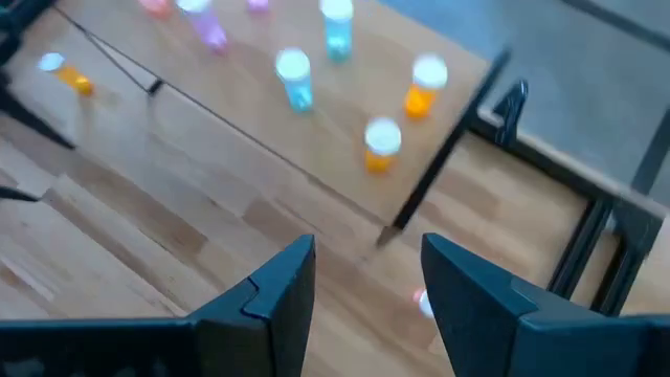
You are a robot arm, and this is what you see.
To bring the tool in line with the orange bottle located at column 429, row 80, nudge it right.
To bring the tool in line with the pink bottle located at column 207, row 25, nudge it left.
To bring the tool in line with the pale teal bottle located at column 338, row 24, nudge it left.
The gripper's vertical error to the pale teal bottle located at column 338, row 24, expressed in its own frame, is 8.5 cm up.
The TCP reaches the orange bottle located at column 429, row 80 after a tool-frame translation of 5.8 cm right, 4.2 cm up and 18.4 cm forward.
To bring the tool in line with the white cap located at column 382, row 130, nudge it right.
